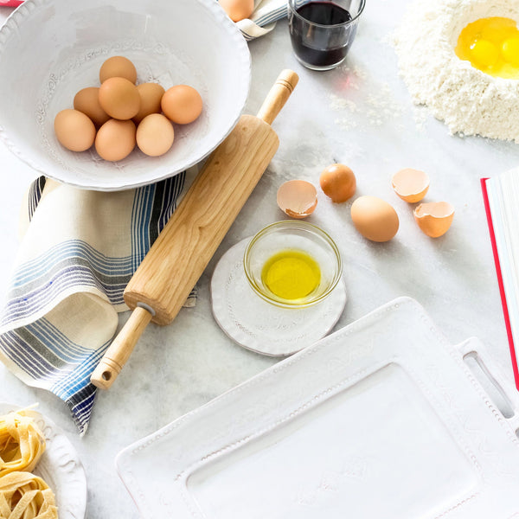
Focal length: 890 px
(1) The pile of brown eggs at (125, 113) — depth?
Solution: About 0.99m.
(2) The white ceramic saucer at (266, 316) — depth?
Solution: About 1.02m.
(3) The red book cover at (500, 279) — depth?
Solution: About 1.04m.
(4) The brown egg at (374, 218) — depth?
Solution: About 1.03m.
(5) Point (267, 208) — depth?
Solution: About 1.08m.
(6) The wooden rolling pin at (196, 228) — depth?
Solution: About 1.00m.
